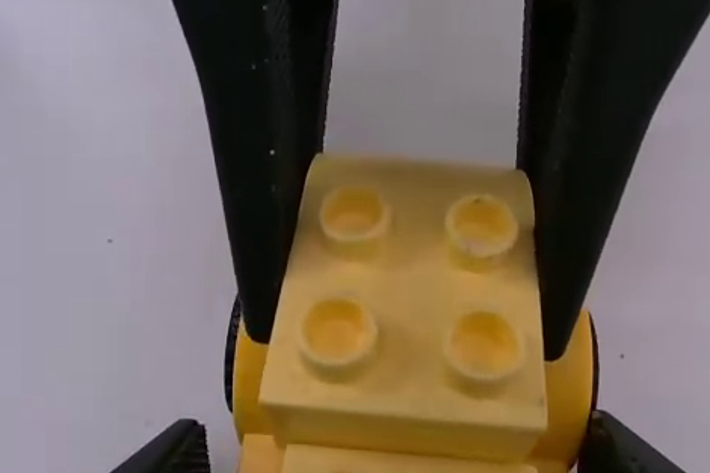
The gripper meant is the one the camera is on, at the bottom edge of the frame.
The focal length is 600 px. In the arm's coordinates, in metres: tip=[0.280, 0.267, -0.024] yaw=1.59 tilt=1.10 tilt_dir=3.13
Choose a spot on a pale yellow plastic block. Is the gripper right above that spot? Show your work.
Pale yellow plastic block: pixel (405, 343)
Going straight down, the gripper lands at: (389, 450)
Offset right in the image ≈ 0.001 m
Offset up in the image ≈ 0.003 m
Image right, in the arm's axes = (cos(yaw), sin(yaw)) = (cos(1.59), sin(1.59)) = (-0.019, 1.000)
Image up, in the arm's axes = (-sin(yaw), cos(yaw)) = (-1.000, -0.019)
Move = offset right · image right + offset up · image up = 0.001 · (-0.019, 1.000) + 0.003 · (-1.000, -0.019) = (-0.003, 0.001) m
New position = tip + move = (0.280, 0.267) + (-0.003, 0.001) = (0.277, 0.268) m
Distance to move = √((-0.003)² + 0.001²) = 0.003 m
Lined up (within 0.02 m)? 0.003 < 0.02, so yes
